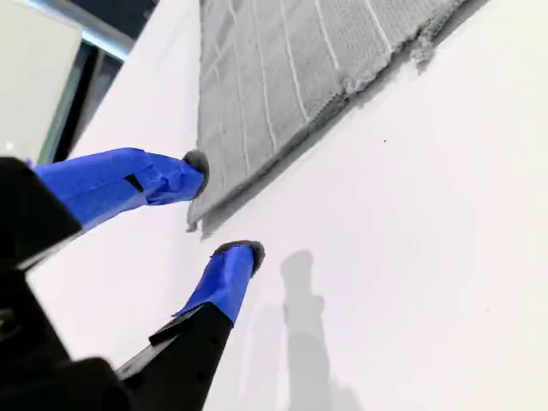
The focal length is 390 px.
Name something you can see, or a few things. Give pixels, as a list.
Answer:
- towel [274, 68]

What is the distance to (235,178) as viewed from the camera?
0.24 m

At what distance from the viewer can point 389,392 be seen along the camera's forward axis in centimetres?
12.9

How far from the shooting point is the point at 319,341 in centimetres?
15.7

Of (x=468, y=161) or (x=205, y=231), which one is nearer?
(x=468, y=161)

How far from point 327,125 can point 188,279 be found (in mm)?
132

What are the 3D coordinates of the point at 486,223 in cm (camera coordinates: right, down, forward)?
(6.7, 0.6, 12.5)

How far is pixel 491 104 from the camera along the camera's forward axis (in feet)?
0.45

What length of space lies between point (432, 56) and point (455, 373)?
0.402ft

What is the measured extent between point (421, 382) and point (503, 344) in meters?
0.03

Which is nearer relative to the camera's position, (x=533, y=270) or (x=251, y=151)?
(x=533, y=270)

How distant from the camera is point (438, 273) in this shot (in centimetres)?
13.1

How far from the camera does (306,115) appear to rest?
0.21 m

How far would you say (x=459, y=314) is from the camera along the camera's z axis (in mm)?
121

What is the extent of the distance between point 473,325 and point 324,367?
0.193ft

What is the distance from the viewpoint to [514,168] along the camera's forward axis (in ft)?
0.41

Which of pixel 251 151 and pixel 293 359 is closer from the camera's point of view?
pixel 293 359

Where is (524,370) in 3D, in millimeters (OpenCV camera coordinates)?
(67, 45, 105)
